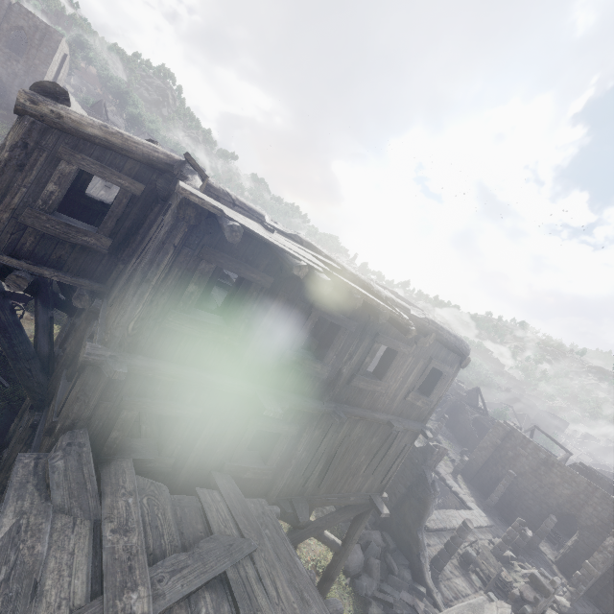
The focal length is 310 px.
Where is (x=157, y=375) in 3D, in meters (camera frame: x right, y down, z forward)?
(-2.40, 1.10, 4.94)

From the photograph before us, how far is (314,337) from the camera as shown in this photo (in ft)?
39.6

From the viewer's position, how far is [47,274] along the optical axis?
559cm

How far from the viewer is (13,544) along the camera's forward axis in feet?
10.6

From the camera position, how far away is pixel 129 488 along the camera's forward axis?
4566mm

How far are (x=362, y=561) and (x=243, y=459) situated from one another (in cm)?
993

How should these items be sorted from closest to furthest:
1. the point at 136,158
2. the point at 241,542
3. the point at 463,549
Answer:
the point at 241,542 < the point at 136,158 < the point at 463,549

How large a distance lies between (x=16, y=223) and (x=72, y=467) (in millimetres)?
4208

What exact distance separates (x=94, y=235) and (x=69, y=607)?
5.42 m

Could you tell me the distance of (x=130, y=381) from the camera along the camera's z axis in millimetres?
4887

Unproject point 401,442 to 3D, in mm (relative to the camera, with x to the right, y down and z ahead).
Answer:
(2958, 4249, 9609)

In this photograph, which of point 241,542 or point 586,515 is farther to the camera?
point 586,515

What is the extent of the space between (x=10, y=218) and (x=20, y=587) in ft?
17.5

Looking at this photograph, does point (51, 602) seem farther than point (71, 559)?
No

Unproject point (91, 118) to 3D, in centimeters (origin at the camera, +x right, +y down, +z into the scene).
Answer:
(-373, -326, 532)

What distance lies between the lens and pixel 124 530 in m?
3.89

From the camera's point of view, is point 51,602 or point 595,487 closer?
point 51,602

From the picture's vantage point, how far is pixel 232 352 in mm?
5641

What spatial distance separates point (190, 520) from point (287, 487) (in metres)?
3.53

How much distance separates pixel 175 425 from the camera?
5.57 metres

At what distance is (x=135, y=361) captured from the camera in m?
4.71

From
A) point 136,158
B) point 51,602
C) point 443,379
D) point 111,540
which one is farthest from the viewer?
point 443,379

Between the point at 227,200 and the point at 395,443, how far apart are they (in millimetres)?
8407
